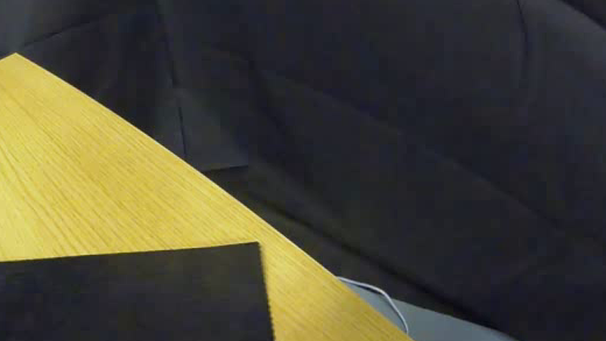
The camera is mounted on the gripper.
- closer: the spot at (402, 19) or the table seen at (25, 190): The table seen at (25, 190)
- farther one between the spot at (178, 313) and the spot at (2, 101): The spot at (2, 101)
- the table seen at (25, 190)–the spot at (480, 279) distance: 74.3 centimetres
